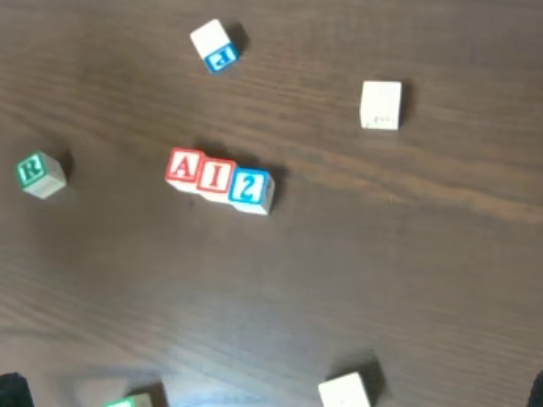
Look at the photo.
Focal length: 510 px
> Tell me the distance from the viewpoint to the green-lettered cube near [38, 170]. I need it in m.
0.469 meters.
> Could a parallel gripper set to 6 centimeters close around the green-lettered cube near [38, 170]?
Yes.
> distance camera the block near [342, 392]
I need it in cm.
36.4 centimeters.
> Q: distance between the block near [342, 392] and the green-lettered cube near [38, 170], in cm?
33.3 centimeters.
